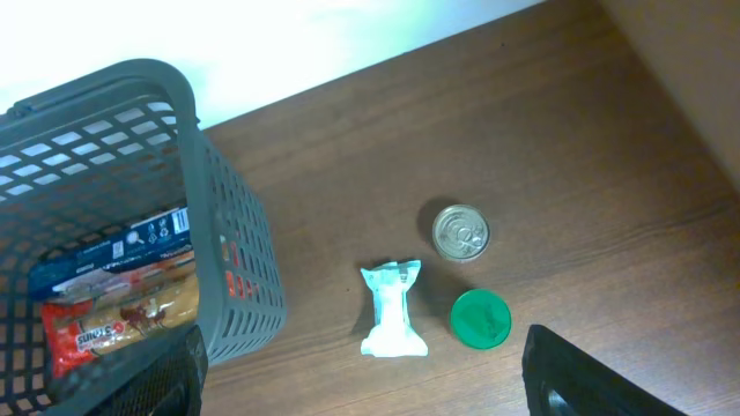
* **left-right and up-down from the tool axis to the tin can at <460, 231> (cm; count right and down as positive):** +12.2, +16.5
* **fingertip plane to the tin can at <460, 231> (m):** 0.369
